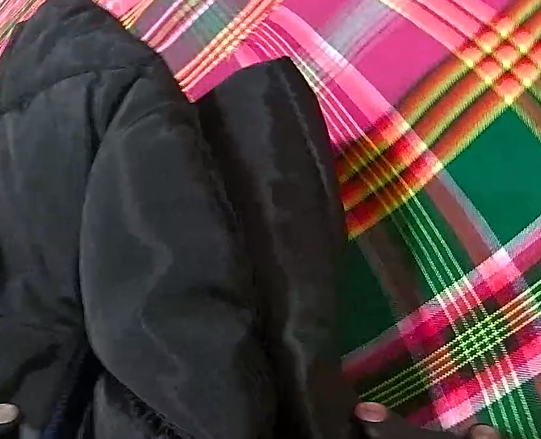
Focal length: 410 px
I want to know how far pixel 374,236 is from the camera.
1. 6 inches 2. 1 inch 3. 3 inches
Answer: 1. 6 inches
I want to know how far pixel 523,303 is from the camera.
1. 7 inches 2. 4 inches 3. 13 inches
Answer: 2. 4 inches
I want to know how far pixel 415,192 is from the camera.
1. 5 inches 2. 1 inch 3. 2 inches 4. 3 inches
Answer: 1. 5 inches
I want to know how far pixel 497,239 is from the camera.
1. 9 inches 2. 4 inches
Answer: 2. 4 inches
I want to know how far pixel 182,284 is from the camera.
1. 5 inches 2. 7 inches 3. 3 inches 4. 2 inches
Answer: 3. 3 inches
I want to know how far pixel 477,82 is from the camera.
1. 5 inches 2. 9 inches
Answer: 1. 5 inches
